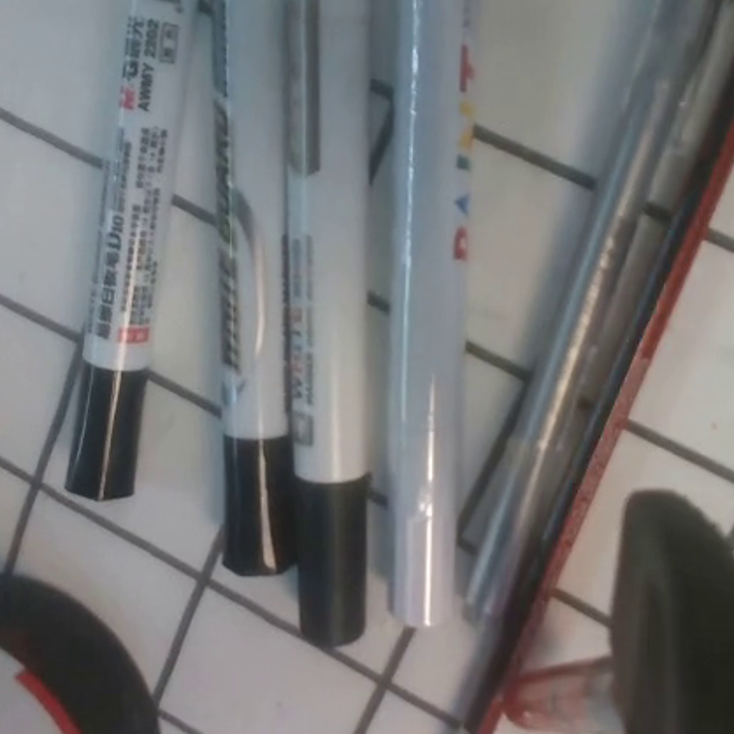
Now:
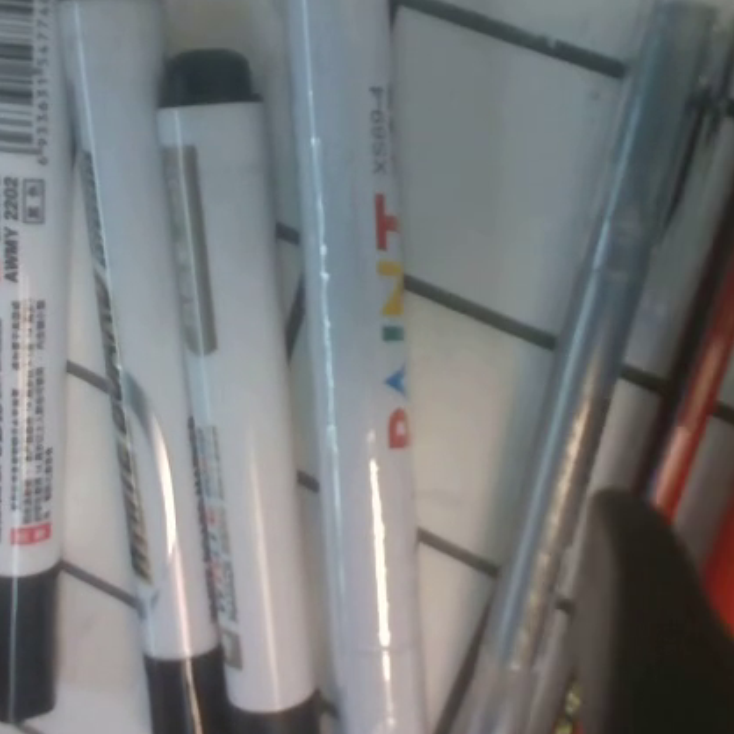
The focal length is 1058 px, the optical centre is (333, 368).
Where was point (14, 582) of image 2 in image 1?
[118, 374]
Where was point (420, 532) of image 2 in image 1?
[467, 343]
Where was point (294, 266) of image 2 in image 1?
[379, 116]
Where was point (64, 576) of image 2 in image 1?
[149, 383]
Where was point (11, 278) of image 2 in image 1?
[143, 107]
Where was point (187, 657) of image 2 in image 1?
[261, 439]
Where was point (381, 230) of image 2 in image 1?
[463, 76]
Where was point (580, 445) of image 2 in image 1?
[611, 258]
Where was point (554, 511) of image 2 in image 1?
[585, 313]
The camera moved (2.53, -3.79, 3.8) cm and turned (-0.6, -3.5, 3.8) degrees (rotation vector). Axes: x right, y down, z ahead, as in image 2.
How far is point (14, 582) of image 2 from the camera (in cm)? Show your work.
Match in image 1: (118, 374)
Lens distortion: small
Corrected for the turn = (118, 374) rotated by (0.6, 3.5, -3.8) degrees = (185, 375)
Parallax in y = 375 - 582 = -207 px
Pixels from centre = 375 - 368 = 7 px
Depth = (focal length * move down - pixels from centre * move ahead) / parallax = (1058 * (-3.79) - 7 * 3.8) / (-207) = (-4009.82 - 26.6) / (-207) = -4036.42 / (-207) = 19.5 cm
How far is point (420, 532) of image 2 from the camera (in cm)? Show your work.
Match in image 1: (467, 343)
Lens distortion: small
Corrected for the turn = (467, 343) rotated by (0.6, 3.5, -3.8) degrees = (531, 321)
Parallax in y = 321 - 532 = -211 px
Pixels from centre = 321 - 368 = -47 px
Depth = (focal length * move down - pixels from centre * move ahead) / parallax = (1058 * (-3.79) - (-47) * 3.8) / (-211) = (-4009.82 - (-178.6)) / (-211) = -3831.22 / (-211) = 18.2 cm
